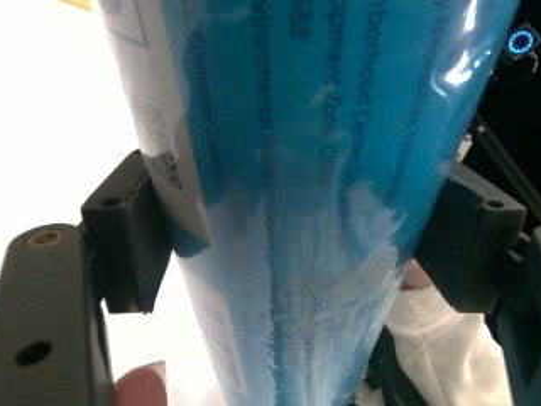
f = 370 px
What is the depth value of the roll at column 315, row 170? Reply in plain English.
5.9 centimeters from the camera.
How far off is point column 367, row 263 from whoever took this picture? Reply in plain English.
I'd say 7.8 centimeters.
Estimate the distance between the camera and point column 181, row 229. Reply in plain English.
Roughly 8.1 centimeters from the viewpoint.
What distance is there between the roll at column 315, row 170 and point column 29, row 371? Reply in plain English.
About 4.9 centimeters apart.
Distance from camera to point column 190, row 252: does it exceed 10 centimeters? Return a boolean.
False
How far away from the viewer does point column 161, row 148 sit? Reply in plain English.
The camera is 6.6 centimeters from point column 161, row 148.
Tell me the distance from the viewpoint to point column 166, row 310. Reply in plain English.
Somewhere near 27.2 centimeters.
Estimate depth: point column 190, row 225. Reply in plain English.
7.7 centimeters or so.
